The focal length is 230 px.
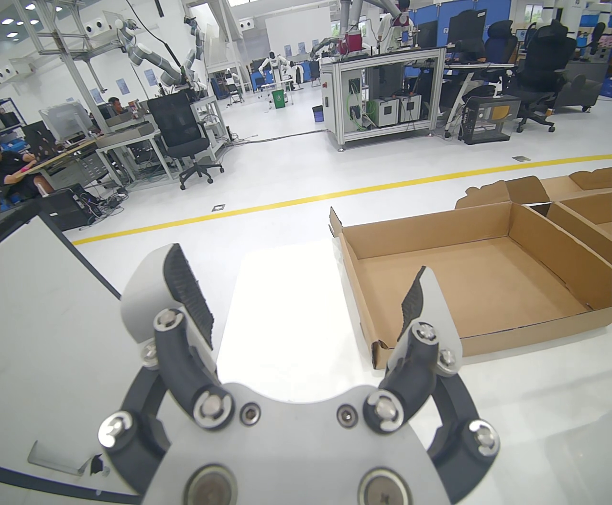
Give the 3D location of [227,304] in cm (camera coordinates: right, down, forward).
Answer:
(-41.8, 29.5, 135.4)

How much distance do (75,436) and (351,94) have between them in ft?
11.225

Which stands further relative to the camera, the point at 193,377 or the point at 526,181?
the point at 526,181

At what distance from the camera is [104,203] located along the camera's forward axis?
2.974 m

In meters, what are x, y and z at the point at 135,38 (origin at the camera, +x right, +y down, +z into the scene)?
(-1.921, -2.548, 2.445)

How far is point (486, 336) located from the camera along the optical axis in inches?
9.15

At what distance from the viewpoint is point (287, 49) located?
17.382 ft

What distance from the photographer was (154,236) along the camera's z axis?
2.139 meters

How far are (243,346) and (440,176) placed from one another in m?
2.431

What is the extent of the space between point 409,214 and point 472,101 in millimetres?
1852

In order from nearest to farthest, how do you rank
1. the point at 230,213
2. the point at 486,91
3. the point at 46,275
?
the point at 46,275 < the point at 230,213 < the point at 486,91

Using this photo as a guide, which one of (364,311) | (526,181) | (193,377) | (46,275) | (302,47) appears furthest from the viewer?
(302,47)

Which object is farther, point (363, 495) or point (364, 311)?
point (364, 311)

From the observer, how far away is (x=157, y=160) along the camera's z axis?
368.5cm

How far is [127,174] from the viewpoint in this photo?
3.584 m

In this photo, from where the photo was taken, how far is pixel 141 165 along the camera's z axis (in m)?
3.767

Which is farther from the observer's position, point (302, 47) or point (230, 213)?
point (302, 47)

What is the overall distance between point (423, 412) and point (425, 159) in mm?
2745

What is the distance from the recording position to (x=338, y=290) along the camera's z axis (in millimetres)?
393

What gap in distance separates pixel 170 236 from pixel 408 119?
124.51 inches

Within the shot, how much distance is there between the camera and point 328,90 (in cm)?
283.1

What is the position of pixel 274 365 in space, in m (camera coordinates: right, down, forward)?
(-0.032, 0.149, 0.307)

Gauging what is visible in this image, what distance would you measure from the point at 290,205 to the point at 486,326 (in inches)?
76.42
